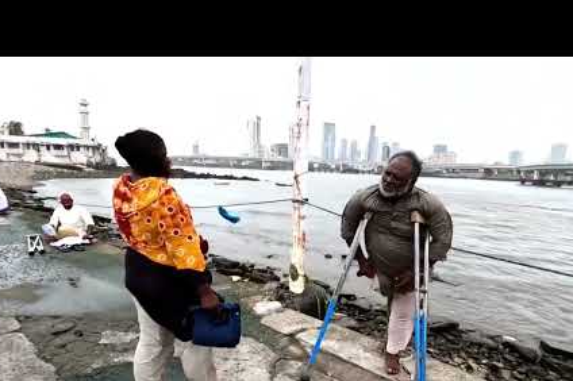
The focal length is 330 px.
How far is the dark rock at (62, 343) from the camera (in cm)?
365.2
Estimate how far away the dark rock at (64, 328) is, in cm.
399.0
